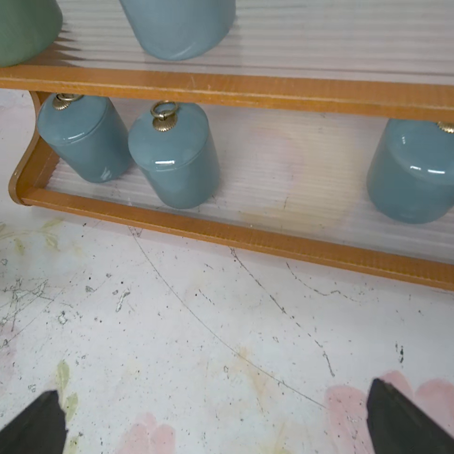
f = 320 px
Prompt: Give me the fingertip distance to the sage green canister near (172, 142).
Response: Approximately 20.8 cm.

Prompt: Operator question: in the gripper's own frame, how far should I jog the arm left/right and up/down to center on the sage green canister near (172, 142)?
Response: Left by 3.7 cm, up by 2.6 cm.

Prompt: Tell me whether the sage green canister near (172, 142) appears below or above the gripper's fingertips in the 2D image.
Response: Above.

